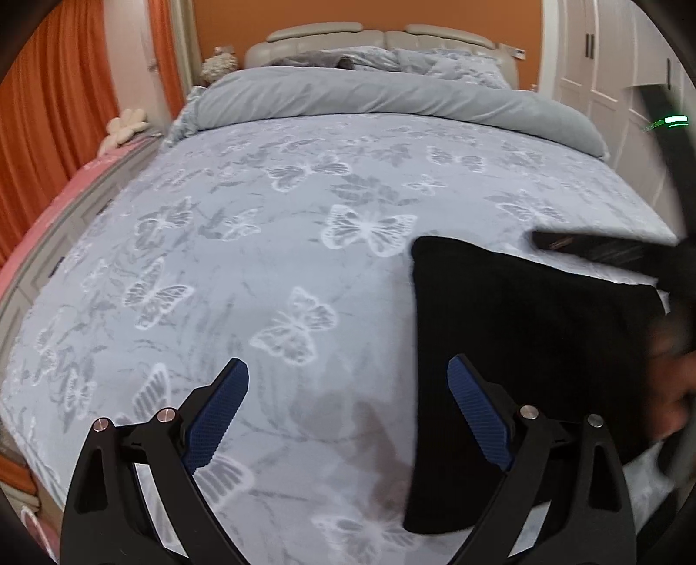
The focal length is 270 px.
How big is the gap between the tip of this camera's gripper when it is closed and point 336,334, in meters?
0.090

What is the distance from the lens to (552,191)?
0.386 meters

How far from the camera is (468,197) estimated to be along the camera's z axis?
35.8 cm

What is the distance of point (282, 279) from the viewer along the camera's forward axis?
0.870 feet

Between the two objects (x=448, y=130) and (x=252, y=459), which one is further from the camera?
(x=448, y=130)

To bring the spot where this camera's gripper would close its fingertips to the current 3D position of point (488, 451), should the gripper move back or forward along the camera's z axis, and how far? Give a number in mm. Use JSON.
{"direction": "back", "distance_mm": 64}

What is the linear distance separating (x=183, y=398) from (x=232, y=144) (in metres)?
0.656

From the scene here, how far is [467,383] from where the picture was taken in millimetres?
93

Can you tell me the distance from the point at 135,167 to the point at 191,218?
1.543 m

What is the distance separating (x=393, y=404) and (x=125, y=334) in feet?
0.944

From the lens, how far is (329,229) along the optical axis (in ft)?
1.037

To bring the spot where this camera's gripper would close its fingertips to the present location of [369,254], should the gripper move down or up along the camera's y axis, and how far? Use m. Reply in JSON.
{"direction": "up", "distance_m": 0.065}

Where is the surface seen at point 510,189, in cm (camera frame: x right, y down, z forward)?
(28.5, -16.1, 38.0)

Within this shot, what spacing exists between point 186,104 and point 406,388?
1.163 meters

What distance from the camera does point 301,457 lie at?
0.153 m

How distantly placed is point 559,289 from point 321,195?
329mm

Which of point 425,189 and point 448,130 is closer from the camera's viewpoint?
point 425,189

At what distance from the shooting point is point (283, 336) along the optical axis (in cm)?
22.0

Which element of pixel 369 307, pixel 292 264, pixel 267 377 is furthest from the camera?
pixel 292 264

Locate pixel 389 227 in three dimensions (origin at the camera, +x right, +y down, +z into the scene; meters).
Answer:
(0.052, -0.066, 0.313)

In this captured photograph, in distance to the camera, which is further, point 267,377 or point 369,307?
point 369,307

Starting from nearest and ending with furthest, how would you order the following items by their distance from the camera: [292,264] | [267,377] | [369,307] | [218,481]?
[218,481], [267,377], [369,307], [292,264]

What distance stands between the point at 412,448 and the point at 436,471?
2.8cm

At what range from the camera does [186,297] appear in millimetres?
253

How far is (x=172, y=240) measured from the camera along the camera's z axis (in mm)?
326

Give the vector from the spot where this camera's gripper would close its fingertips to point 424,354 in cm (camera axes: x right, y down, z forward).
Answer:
(5.9, 1.9, 5.8)

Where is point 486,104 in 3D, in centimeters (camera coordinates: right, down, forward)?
(46.1, -58.6, 64.8)
